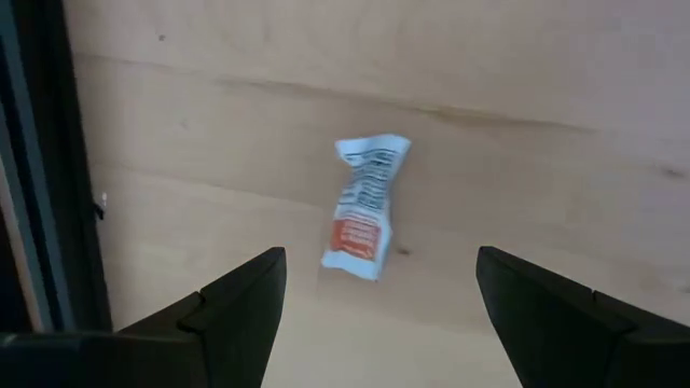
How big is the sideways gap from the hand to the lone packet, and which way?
0.3 centimetres to the left
